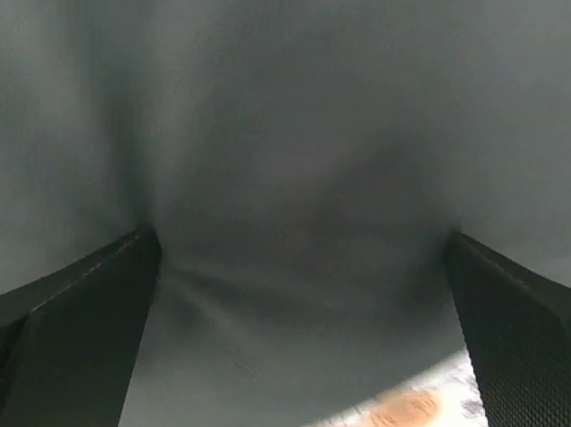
Query: How far would my fingertips travel in a straight line to get to the cloth at pixel <315, 97>? Use a full sentence.
Result: The gap between the jaw tips and the cloth at pixel <315, 97> is about 43 millimeters.
